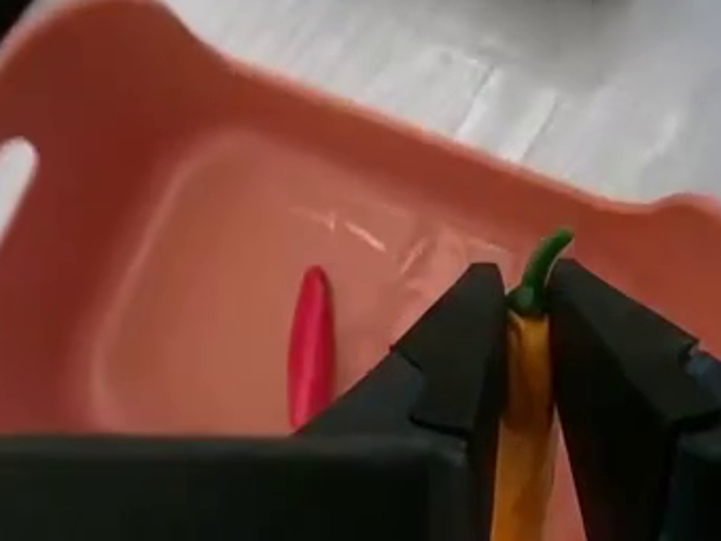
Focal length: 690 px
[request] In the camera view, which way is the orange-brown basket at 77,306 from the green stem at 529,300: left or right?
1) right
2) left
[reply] 2) left
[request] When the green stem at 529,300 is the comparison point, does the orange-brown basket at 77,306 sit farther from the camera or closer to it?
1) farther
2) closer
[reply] 1) farther
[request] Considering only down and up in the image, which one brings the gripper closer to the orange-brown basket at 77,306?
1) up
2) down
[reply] 2) down
